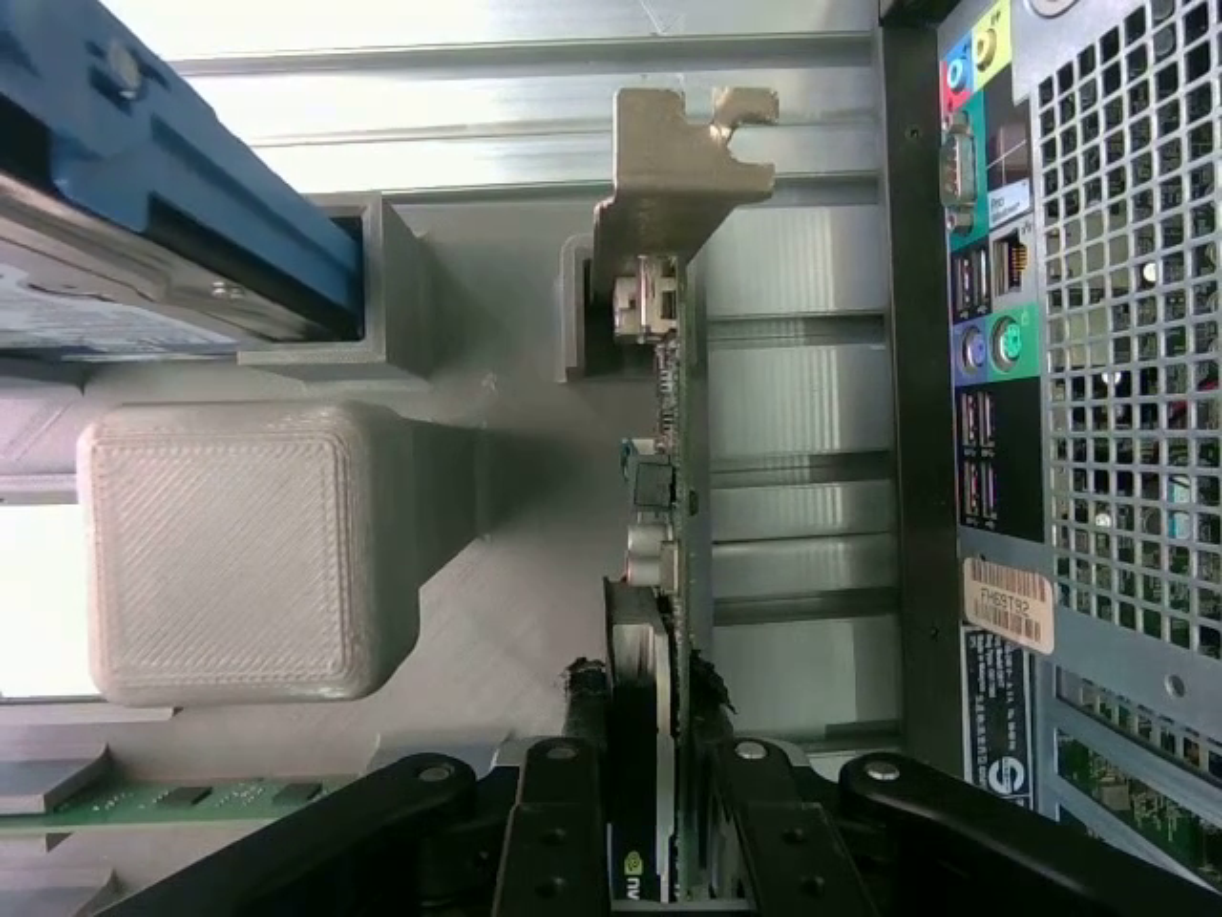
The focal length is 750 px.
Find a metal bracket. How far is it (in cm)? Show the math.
Pixel: (680, 182)
Endpoints: (615, 188), (770, 196)
Size in pixels = √((770 − 615)² + (196 − 188)²) = 155 px
True size ≈ 1.9 cm
Distance from the camera = focal length × true size ÷ size in pixels = 750 × 1.9 ÷ 155 = 9.2 cm
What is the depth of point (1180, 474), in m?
0.13
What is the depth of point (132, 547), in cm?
6.8
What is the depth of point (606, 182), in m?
0.21
